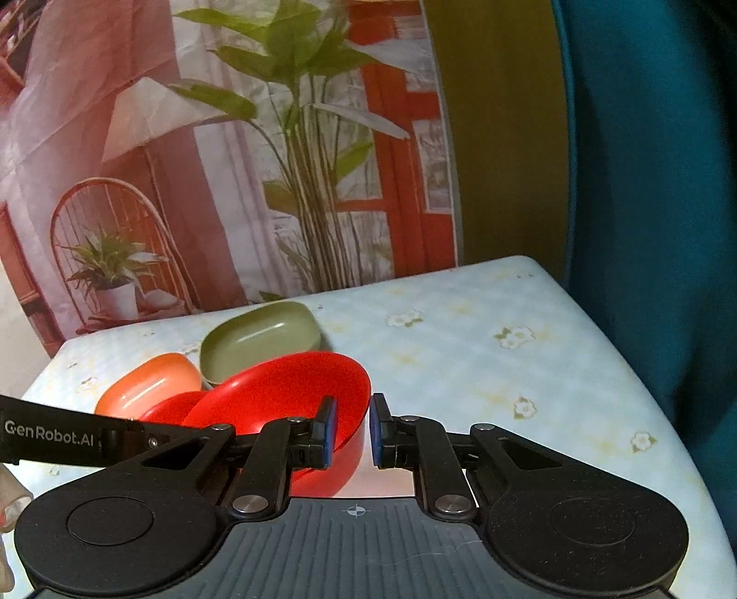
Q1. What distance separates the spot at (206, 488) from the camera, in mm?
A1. 64 mm

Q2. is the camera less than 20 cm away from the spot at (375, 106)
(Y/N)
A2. N

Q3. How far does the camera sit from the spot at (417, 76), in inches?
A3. 16.0 in

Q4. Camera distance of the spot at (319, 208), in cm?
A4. 54.2 cm

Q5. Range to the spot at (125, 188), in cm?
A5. 52.9 cm

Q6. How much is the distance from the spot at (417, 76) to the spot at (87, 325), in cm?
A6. 96.1 cm

